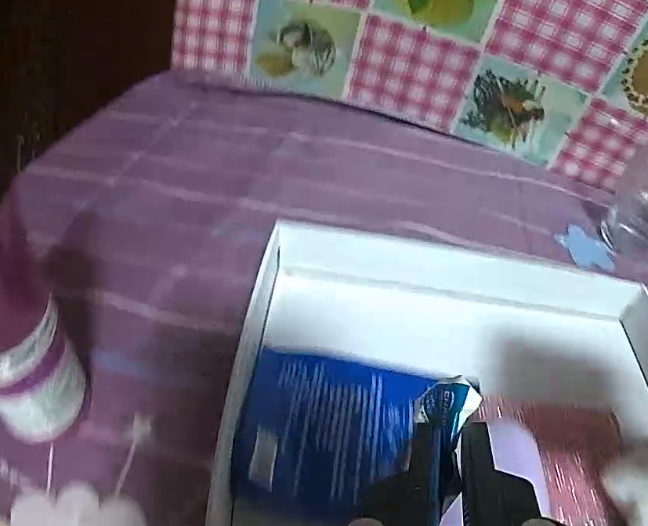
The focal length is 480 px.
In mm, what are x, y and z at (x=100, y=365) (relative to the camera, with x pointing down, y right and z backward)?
(54, -133, -255)

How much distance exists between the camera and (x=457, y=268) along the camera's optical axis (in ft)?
1.001

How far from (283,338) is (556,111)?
377mm

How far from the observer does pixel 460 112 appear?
0.494 m

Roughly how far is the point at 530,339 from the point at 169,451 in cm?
23.4

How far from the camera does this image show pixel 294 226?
299 mm

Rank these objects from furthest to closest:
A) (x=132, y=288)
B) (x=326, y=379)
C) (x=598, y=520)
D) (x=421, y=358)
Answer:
(x=132, y=288) > (x=421, y=358) > (x=326, y=379) > (x=598, y=520)

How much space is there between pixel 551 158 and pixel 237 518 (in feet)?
1.588

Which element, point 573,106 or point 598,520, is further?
point 573,106

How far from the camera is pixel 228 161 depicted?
1.411 ft

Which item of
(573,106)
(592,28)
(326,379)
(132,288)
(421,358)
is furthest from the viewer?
(573,106)

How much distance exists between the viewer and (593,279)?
29.8 cm

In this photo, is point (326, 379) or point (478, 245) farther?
point (478, 245)

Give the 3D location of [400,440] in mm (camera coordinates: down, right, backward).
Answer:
(88, 36, -226)

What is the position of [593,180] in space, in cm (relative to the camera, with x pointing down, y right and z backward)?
(-10.4, 30.6, -48.9)

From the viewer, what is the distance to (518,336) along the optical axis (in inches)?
11.61

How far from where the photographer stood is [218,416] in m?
0.239

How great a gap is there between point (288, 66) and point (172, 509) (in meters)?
0.462

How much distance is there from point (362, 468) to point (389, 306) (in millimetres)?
118

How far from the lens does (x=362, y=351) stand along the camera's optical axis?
0.276 meters

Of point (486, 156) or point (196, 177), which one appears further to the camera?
point (486, 156)

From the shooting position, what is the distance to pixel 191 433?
0.230m

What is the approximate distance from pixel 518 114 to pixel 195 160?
1.093 feet
